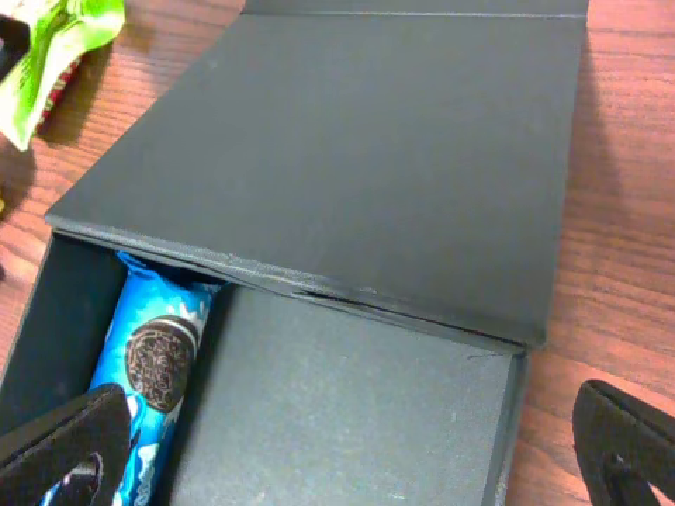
### How far above or below the gripper's pointing line is the green packet at x=75, y=26 in the wrist camera image (centimetres)?
up by 8.3

### Would the gripper still be short of the green packet at x=75, y=26 after advancing 46 centimeters in the direction it points? Yes or no?
no

### How far are the gripper fingertips from the lid at x=341, y=166 (centimetres)? Just the number.
11.9

### left/right distance from the fingertips to the green packet at x=75, y=26
Answer in centimetres.
left by 18.5

